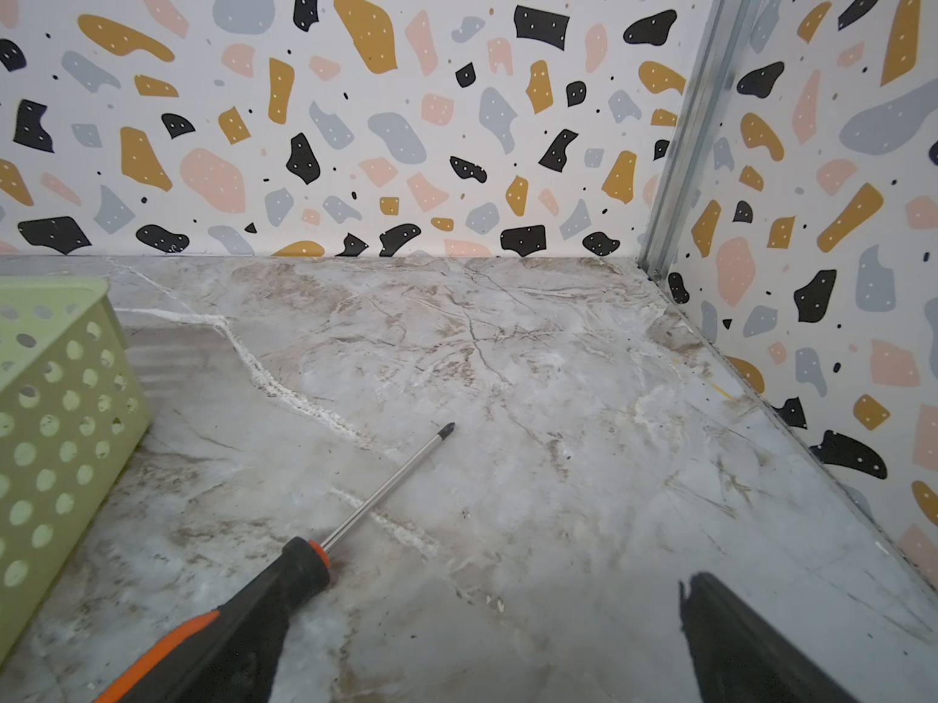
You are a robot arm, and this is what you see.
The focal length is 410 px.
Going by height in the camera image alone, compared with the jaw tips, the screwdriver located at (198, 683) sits lower.
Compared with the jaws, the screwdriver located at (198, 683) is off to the left.
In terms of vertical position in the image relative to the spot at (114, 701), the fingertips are further up.
